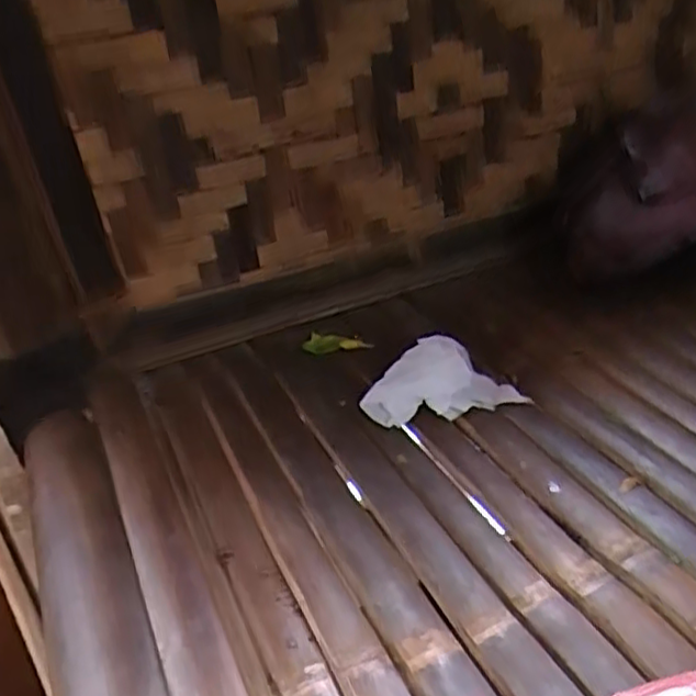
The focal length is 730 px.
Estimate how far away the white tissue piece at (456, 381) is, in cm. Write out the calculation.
Opposite edges: (368, 417), (514, 386)
True size: about 10.9 cm
Apparent size = sqrt((514 - 368)^2 + (417 - 386)^2) = 149 px
Distance from the camera = focal length * true size / apparent size = 730 * 10.9 / 149 = 53.4 cm
